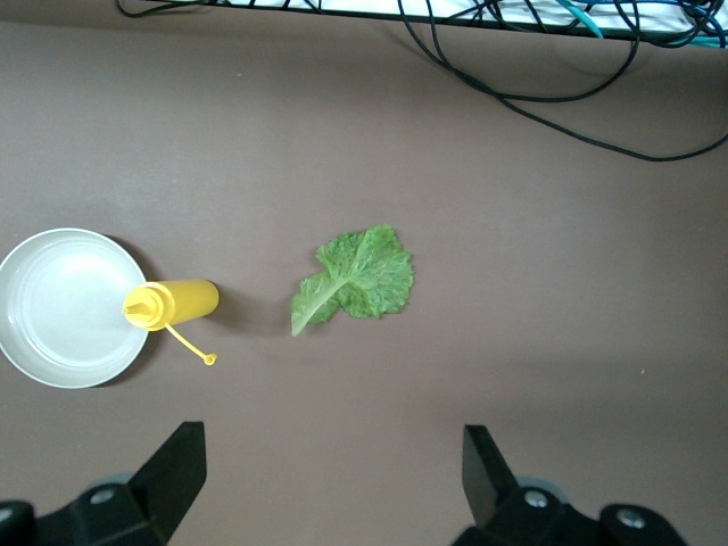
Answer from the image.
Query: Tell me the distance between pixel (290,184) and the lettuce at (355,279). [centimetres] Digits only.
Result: 14.7
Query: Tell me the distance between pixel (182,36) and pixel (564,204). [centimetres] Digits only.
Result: 53.1
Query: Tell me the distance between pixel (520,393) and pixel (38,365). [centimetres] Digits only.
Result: 61.3
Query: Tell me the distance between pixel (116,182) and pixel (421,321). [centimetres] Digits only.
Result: 42.8
